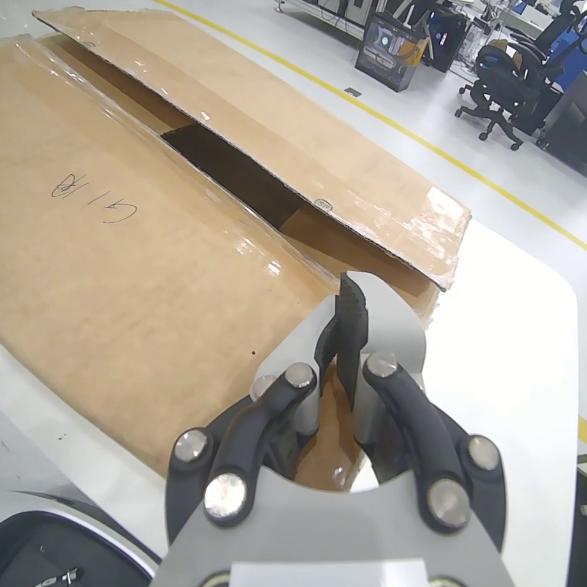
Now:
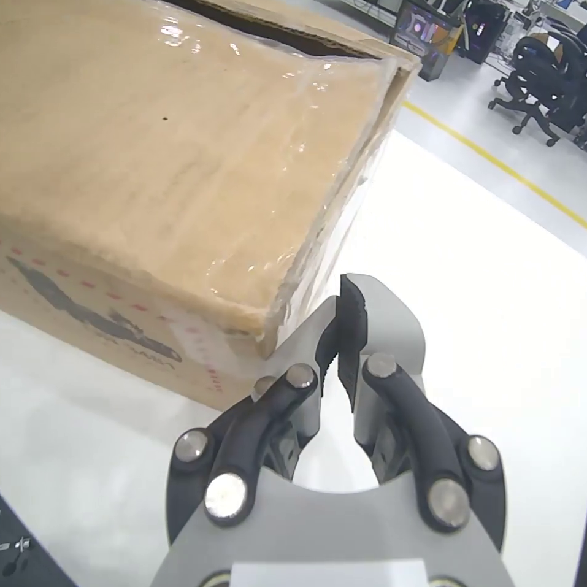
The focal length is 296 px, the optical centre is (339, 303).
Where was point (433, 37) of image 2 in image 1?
[401, 50]
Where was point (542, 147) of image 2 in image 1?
[507, 151]
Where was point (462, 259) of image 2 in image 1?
[456, 284]
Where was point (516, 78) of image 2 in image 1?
[480, 86]
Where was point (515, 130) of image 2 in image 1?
[481, 136]
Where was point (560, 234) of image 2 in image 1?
[530, 233]
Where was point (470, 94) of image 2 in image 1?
[437, 103]
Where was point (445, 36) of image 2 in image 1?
[412, 49]
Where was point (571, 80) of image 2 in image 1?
[531, 86]
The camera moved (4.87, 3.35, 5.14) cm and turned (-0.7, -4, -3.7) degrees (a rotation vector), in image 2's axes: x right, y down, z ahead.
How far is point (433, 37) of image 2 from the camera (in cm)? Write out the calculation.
In image 1: (401, 50)
Lens distortion: too large to triangulate
Estimated depth ≈ 219.0 cm
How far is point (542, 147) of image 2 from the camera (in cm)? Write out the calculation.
In image 1: (507, 151)
Lens distortion: too large to triangulate
Estimated depth ≈ 231.9 cm
